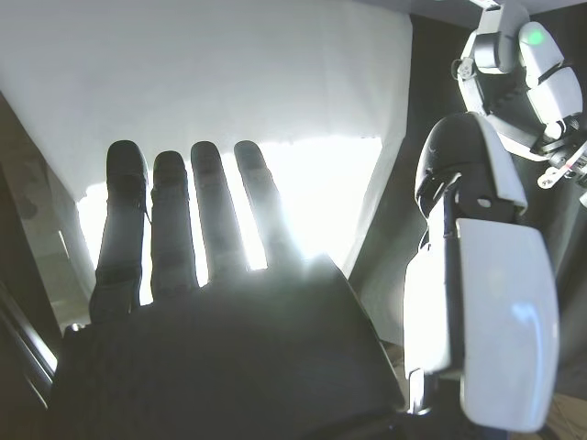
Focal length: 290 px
1. Find the depth of pixel (92, 138). [centimetres]
35.2 centimetres
2. How much distance lies between pixel (92, 138) and pixel (182, 114), point to point? [centimetres]
11.7 centimetres
3. Pixel (101, 170) to pixel (349, 169), how far? [centimetres]
43.6 centimetres
4. Looking at this photo, is pixel (293, 146) farther from the camera than pixel (349, 169)? Reply YES or NO.
NO
